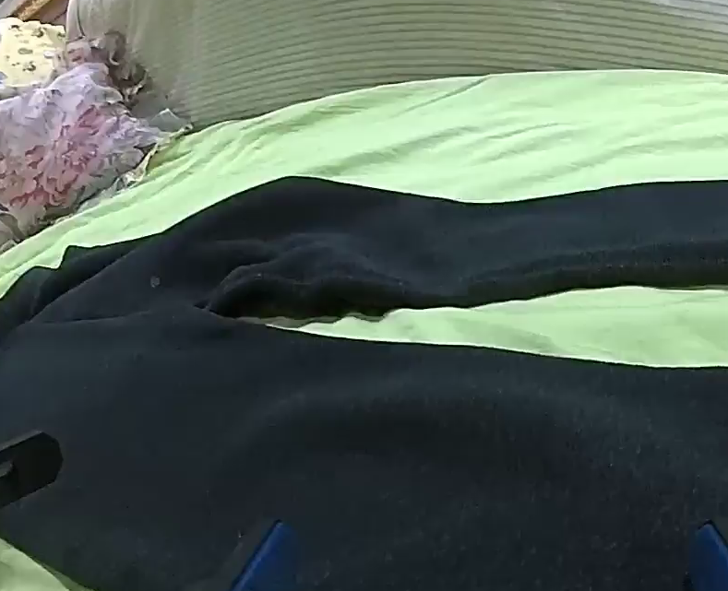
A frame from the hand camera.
Depth-wise, the surface at (397, 589) or the surface at (669, 52): which comes first?

The surface at (397, 589).

Which is closer to where the photo was taken from, the surface at (129, 41) or the surface at (517, 245)?

The surface at (517, 245).

From the camera's point of view, how much farther is the surface at (483, 36) than the surface at (254, 454) in centimetres?

36.0 centimetres.

